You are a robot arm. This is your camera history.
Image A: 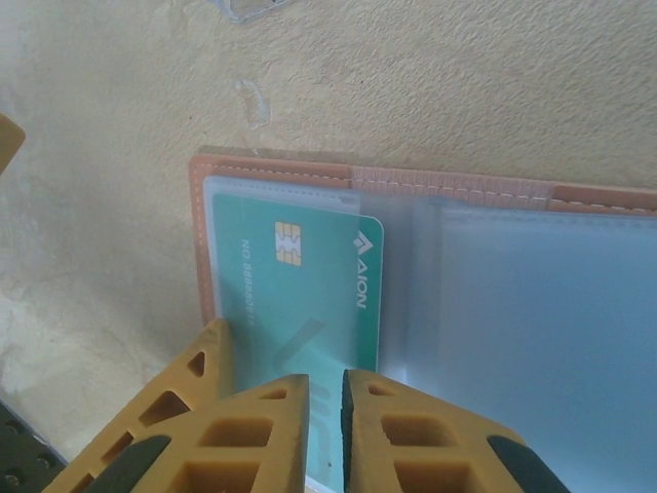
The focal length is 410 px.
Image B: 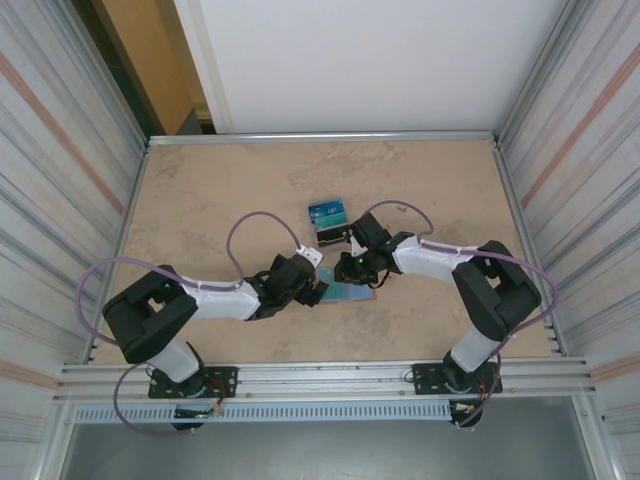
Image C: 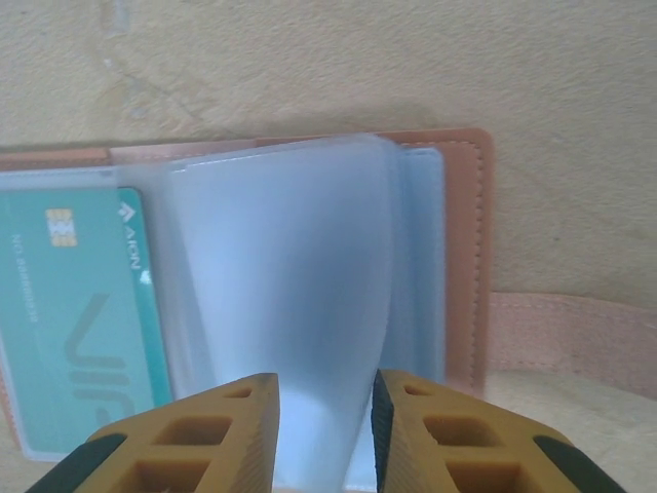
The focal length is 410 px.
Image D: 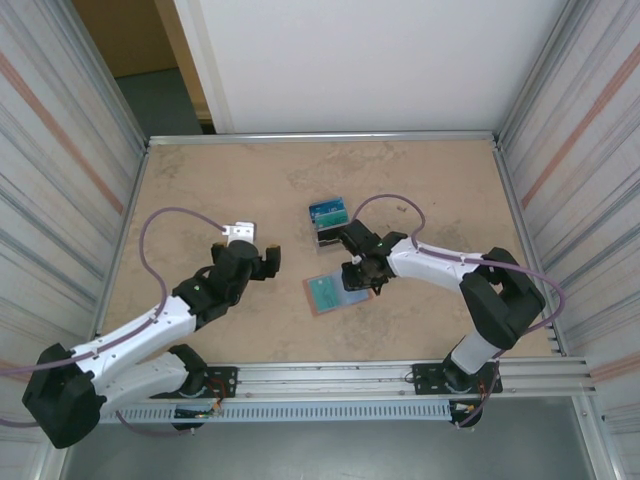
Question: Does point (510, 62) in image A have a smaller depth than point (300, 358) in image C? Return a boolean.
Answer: True

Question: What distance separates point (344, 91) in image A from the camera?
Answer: 96 mm

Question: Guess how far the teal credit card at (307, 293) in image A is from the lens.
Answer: 106 mm

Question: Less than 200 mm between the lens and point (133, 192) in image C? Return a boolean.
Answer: True

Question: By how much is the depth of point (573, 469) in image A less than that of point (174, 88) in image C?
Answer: 22 mm

